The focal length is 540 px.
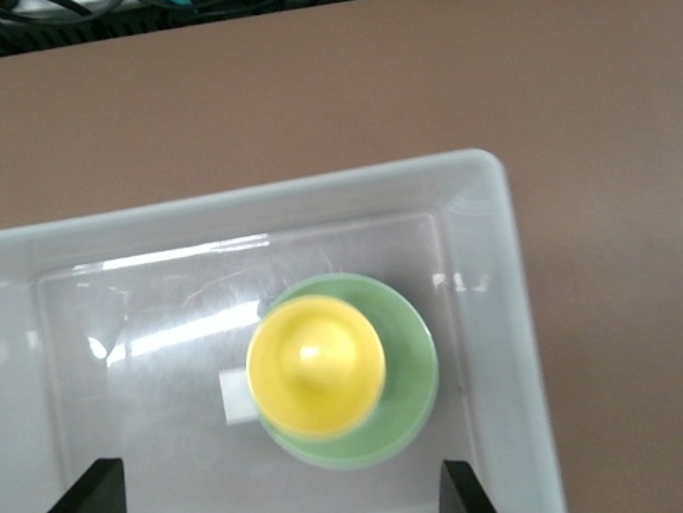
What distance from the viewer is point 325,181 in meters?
0.30

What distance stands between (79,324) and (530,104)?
36.6cm

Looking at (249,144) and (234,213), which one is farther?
(249,144)

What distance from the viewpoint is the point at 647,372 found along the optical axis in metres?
0.39

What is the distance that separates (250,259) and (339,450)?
14.6 centimetres

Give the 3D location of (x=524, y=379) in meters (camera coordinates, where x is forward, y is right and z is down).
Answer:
(0.296, 0.101, 0.068)

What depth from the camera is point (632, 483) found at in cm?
38.3

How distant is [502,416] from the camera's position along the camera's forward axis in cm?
33.9

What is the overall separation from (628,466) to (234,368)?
0.959 ft

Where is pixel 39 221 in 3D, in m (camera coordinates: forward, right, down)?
(0.380, -0.220, -0.025)

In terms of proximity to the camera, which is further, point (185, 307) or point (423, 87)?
point (423, 87)

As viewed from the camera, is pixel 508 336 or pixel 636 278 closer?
pixel 508 336

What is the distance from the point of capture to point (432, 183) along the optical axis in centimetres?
33.1

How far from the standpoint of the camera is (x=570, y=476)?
0.38m

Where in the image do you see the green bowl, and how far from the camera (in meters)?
(403, 400), 0.334 meters

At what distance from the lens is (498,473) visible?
1.194 feet

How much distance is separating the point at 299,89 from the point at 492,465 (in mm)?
304

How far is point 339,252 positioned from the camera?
38.9 centimetres
